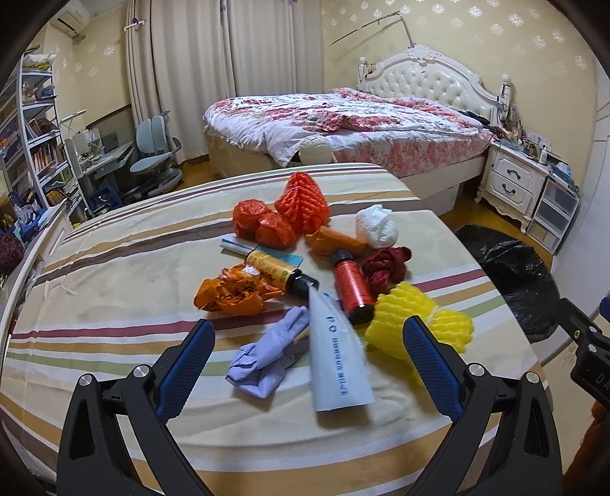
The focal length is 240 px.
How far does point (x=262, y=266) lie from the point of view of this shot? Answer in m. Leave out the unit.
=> 0.201
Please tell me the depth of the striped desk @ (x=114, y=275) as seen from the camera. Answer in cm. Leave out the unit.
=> 22.8
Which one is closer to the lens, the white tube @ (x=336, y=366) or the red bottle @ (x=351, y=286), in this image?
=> white tube
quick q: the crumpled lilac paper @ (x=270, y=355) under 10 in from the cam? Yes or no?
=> Yes
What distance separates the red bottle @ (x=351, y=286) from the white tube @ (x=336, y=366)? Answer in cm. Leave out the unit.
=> 7.0
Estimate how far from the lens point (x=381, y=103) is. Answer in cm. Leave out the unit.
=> 154.1
